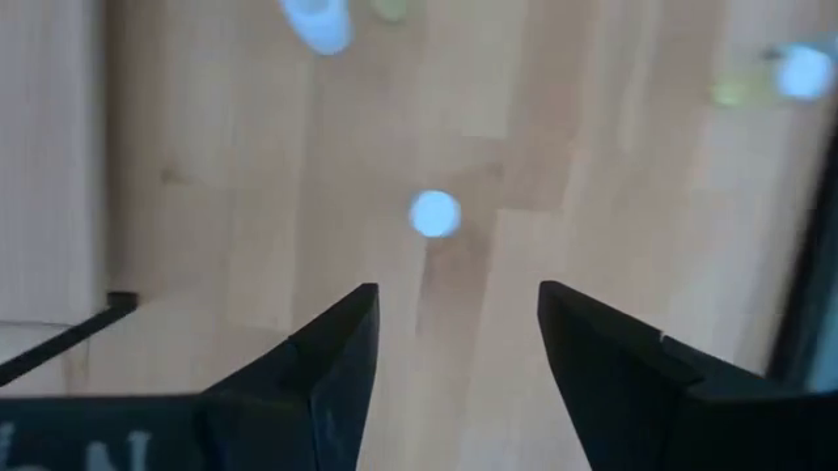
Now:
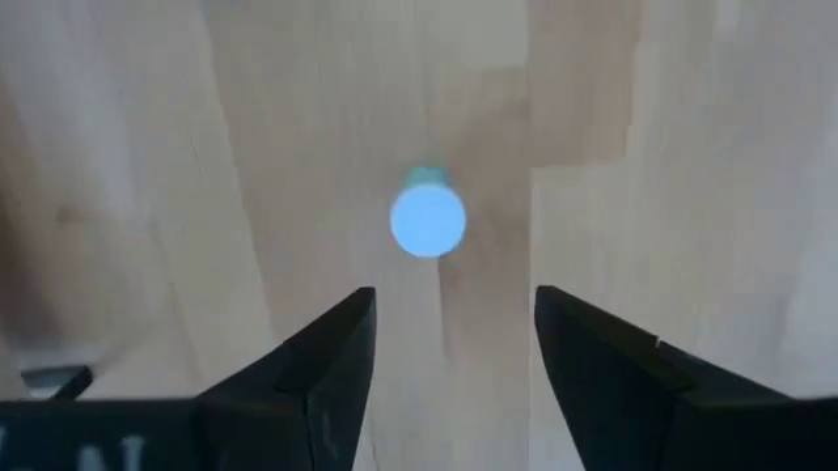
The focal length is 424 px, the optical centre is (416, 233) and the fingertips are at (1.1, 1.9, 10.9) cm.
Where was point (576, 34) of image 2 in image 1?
[536, 128]
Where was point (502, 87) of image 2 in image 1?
[484, 151]
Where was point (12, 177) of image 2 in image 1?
[140, 139]
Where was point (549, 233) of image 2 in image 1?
[503, 258]
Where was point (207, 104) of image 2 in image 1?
[295, 123]
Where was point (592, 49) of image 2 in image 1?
[544, 139]
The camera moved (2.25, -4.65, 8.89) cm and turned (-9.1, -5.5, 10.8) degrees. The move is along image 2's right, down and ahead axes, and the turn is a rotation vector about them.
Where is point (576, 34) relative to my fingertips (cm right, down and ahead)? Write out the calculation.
Same point in image 1: (536, 128)
Lens distortion: small, but the point shifts too little to triangulate reliably
Depth ≈ 18.4 cm
Right of the camera = (x - centre x) × depth / focal length = (576 - 416) × 18.4 / 424 = 6.9 cm
Down from the camera = (y - centre y) × depth / focal length = (34 - 233) × 18.4 / 424 = -8.6 cm
Offset = (right, down, depth) - fingertips = (6.9, -8.6, 18.4) - (1.1, 1.9, 10.9) = (5.8, -10.5, 7.5) cm
If I closed now, would that point be between the fingertips? no
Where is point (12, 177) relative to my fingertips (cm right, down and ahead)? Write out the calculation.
Same point in image 1: (140, 139)
Lens distortion: small
With the camera's turn undone = (140, 139) rotated by (9.1, 5.5, -10.8) degrees = (167, 123)
Disparity in x = 167 - 12 = 155 px
Pixels from centre = 167 - 416 = -249 px
Depth = (focal length × move right - pixels from centre × move ahead) / disparity = (424 × 2.25 - (-249) × 8.89) / 155 = (954 - (-2213.61)) / 155 = 3167.61 / 155 = 20.4 cm
Right of the camera ≈ -19.7 cm
Down from the camera ≈ -2.7 cm
Offset = (right, down, depth) - fingertips = (-19.7, -2.7, 20.4) - (1.1, 1.9, 10.9) = (-20.8, -4.6, 9.5) cm
If I closed now, would that point be between the fingertips? no
